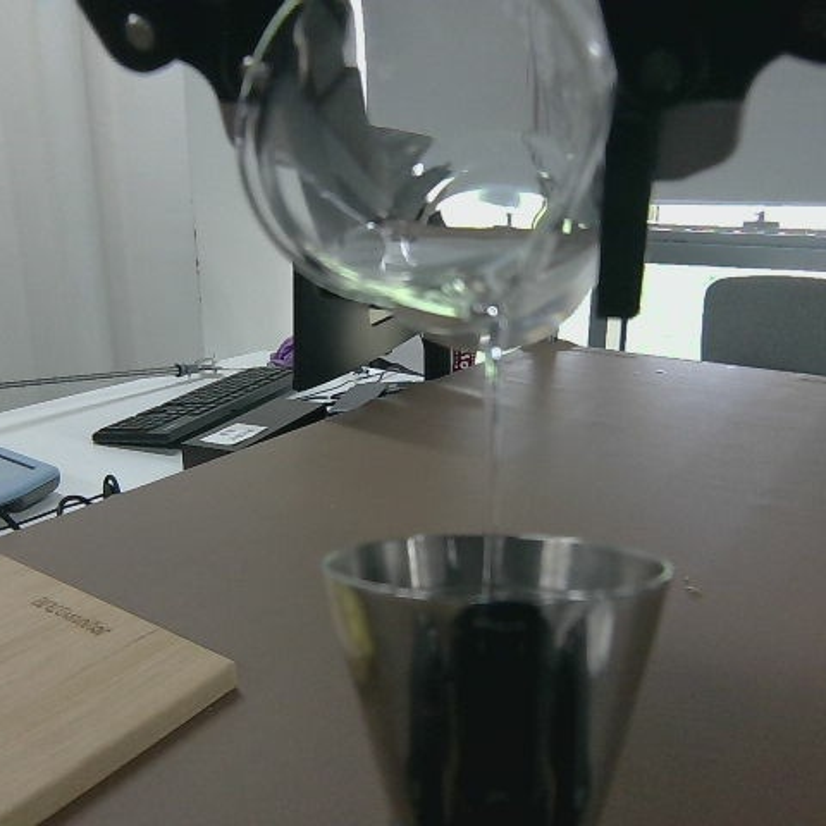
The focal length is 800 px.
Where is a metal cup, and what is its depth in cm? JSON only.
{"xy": [499, 649], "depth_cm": 9.5}
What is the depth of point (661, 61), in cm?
10.7
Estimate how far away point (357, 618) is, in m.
0.100
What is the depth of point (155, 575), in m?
0.584
